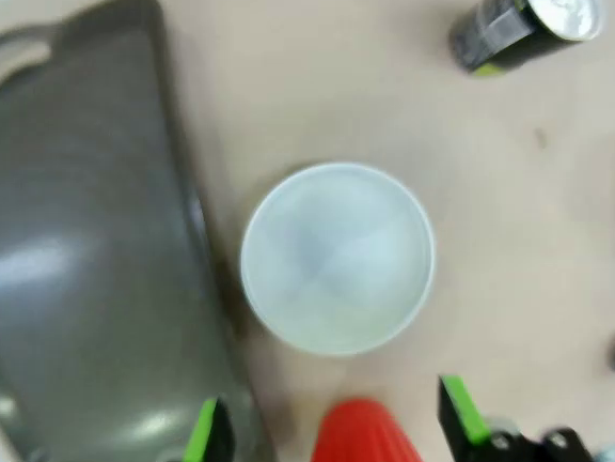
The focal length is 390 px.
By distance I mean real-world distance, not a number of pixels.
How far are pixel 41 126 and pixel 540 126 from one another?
38.4cm

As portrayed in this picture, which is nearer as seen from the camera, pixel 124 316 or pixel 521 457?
pixel 521 457

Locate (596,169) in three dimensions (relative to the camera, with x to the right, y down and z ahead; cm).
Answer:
(24.2, -5.4, 25.9)

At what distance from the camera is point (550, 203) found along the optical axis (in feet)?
0.864

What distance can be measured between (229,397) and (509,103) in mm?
310

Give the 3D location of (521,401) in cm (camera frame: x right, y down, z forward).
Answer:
(19.5, 15.4, 29.1)

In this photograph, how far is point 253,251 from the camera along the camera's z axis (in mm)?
228

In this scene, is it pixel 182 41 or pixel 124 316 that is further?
pixel 124 316

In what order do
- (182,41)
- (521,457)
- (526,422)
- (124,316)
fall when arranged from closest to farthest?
(521,457)
(182,41)
(124,316)
(526,422)

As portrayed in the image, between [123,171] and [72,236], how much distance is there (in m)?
0.066

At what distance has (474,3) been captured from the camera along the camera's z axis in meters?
0.238

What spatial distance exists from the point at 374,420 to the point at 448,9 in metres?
0.303

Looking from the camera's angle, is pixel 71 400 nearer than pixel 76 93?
No

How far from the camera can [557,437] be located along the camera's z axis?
0.263 feet

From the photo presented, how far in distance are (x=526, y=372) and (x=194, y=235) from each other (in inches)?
11.68

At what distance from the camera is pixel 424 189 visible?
26.0 centimetres

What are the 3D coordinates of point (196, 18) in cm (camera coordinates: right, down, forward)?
(-7.8, -14.9, 23.7)

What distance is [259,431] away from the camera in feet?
0.882

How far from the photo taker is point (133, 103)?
243mm

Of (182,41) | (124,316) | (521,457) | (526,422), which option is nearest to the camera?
(521,457)

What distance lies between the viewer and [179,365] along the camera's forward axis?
273 mm

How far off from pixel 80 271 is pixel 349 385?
0.225 m

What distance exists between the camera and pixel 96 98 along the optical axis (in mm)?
241
